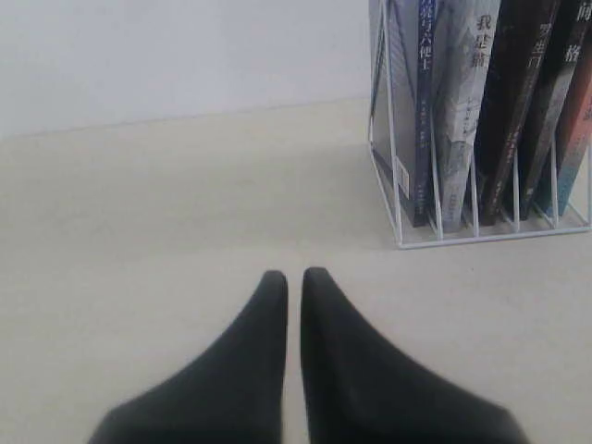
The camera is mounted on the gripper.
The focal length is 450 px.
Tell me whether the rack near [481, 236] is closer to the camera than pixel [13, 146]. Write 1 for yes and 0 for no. 1
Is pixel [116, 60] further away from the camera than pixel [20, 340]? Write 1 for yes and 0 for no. 1
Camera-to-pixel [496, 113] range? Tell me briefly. About 360 mm.
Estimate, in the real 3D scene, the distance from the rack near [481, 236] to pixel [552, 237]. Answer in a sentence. I'd say 56 mm.
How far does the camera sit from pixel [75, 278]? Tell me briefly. Looks like 415 mm.
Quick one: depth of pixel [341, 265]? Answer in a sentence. It's roughly 388 mm from the lens.
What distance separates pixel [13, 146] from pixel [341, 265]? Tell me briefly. Close to 551 mm.
